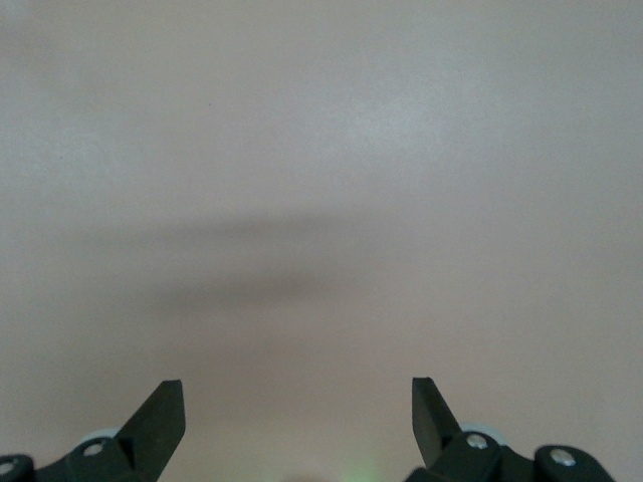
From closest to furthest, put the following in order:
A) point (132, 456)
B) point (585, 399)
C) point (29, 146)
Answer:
point (132, 456) < point (29, 146) < point (585, 399)

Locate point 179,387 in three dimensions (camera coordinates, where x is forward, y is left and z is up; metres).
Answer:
(0.145, 0.054, -0.054)

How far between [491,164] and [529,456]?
0.493 m

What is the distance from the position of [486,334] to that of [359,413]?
25.3 centimetres

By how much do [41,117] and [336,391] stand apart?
63.3cm

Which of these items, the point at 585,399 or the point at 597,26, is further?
the point at 585,399

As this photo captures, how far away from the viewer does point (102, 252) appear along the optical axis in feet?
2.039

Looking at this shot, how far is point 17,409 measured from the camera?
0.680m

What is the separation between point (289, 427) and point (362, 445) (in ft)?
0.431

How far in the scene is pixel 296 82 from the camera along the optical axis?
0.564 metres

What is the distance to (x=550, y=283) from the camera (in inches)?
24.13

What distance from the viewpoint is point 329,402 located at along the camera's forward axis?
0.665 meters

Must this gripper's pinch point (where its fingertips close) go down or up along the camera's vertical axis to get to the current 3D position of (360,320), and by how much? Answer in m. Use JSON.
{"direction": "down", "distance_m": 0.068}

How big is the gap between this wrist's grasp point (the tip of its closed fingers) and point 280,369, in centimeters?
51.9

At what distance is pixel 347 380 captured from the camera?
0.656 meters

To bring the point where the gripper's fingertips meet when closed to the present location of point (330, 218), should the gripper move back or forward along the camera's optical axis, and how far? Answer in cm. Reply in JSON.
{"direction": "forward", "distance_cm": 43.9}

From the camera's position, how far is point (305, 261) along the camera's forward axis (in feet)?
2.026

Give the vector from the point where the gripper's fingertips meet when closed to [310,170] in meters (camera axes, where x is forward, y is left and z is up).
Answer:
(0.425, 0.009, 0.169)

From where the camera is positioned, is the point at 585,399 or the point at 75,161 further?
the point at 585,399

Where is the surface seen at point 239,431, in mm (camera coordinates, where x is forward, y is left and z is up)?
(681, 149, -333)

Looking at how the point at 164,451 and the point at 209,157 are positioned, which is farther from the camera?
the point at 209,157

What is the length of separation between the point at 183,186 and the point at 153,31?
0.223 meters

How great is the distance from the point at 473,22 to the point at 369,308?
0.448 metres

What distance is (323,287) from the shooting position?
62.5cm

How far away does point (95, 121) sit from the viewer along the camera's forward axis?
0.580 m

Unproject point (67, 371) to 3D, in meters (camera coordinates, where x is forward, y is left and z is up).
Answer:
(0.665, 0.442, -0.222)

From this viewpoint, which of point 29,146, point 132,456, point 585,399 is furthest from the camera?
point 585,399
